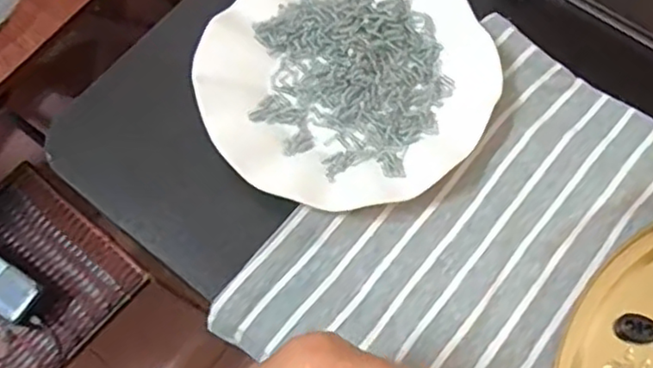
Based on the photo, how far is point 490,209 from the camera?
383mm

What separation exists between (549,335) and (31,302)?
64.4 cm

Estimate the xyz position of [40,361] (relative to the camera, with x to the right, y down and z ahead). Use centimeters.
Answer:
(-34.4, 21.5, 80.0)

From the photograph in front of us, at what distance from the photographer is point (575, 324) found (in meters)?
0.351

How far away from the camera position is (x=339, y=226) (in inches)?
14.97

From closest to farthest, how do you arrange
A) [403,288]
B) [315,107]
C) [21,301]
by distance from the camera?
[403,288] → [315,107] → [21,301]

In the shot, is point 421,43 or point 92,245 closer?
point 421,43

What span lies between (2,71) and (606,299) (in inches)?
25.70

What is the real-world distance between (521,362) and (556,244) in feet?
0.240

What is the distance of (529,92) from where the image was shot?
40.8cm

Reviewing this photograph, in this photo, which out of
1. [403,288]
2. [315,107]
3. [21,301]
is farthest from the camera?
[21,301]

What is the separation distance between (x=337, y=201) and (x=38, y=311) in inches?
23.32

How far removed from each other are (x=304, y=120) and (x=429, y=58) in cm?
9.2

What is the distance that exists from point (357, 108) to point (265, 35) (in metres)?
0.081

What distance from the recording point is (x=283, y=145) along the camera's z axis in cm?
39.5

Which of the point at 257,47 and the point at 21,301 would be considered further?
the point at 21,301

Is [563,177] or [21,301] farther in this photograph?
[21,301]

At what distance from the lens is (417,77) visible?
409 millimetres

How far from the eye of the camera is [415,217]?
0.384 meters

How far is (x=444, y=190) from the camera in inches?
15.35

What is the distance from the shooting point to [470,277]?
0.367 m

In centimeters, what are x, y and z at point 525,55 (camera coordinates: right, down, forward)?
(13.5, -8.6, 41.4)

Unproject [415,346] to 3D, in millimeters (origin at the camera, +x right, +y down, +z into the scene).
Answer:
(51, 92, 356)
